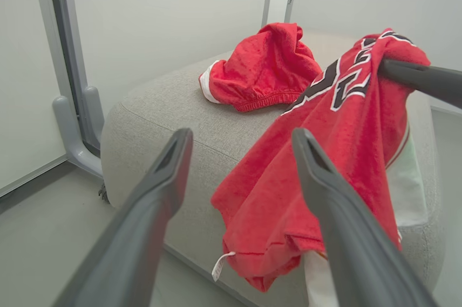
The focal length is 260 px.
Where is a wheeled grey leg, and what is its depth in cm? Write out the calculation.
Pixel: (81, 157)
Edges: (54, 99), (90, 172)
Apparent span = √((90 - 54)² + (172 - 99)²) = 81 px
Actual span ≈ 20.7 cm
Distance = focal length × actual span / apparent span = 260 × 20.7 / 81 = 66.4 cm
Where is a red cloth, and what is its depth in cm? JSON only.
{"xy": [242, 84], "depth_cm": 38.6}
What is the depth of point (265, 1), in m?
1.504
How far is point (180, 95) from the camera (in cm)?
45.7
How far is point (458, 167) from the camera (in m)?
0.952
